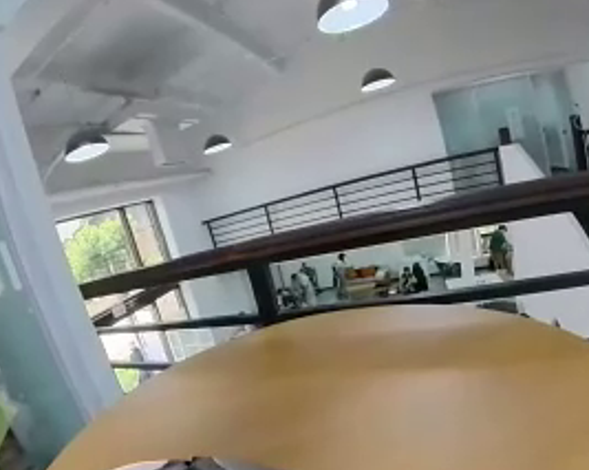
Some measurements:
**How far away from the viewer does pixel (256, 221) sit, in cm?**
Around 662.7 centimeters.

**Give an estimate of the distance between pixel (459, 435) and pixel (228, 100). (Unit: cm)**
Straight line: 664.7 centimeters.

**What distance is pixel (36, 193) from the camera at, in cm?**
102.6 centimeters.

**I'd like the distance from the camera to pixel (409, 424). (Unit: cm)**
Maybe 43.5 centimeters.

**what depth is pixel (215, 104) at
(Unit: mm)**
The depth is 6071 millimeters.

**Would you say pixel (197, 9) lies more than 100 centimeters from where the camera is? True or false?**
True.

